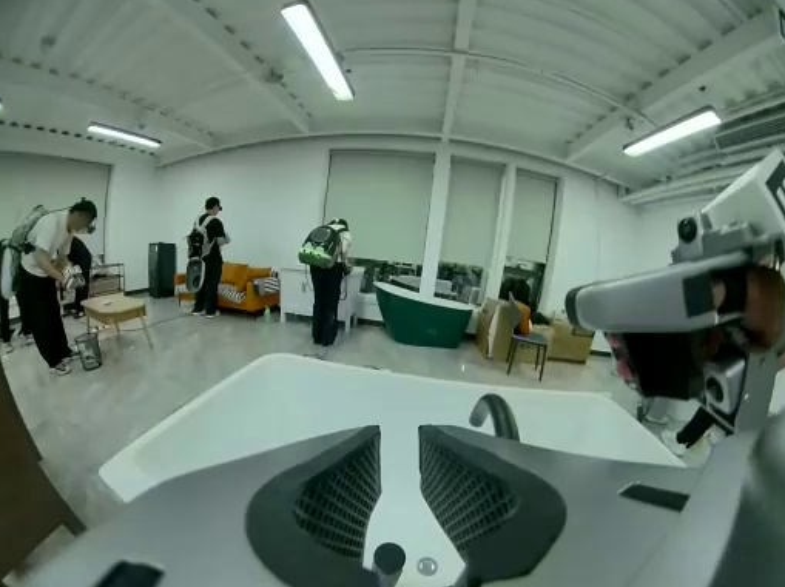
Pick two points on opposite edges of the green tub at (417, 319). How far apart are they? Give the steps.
Real size: about 102.9 cm
Edge pixels: (379, 309), (464, 332)
Apparent size = sqrt((464 - 379)^2 + (332 - 309)^2) = 88 px
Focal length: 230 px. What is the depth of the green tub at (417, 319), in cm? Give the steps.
Depth = focal length * real size / apparent size = 230 * 102.9 / 88 = 268.9 cm
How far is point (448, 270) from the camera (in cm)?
322.1
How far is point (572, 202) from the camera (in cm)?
267.1
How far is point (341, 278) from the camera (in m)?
2.167
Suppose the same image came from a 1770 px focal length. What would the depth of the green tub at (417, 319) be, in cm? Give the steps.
Depth = focal length * real size / apparent size = 1770 * 102.9 / 88 = 2069.7 cm
